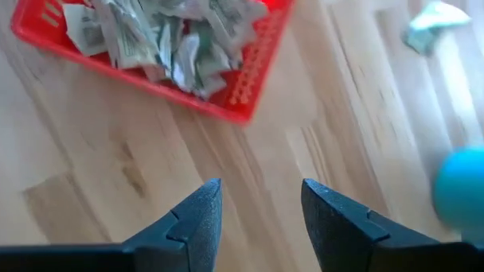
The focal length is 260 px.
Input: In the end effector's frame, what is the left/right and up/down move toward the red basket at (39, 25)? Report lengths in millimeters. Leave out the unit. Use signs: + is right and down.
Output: (-138, -69)
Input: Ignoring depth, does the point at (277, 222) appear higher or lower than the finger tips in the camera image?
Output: lower
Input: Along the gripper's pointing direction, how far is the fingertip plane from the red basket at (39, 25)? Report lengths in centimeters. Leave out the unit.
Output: 8.1
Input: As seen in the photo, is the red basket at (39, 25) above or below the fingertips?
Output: above
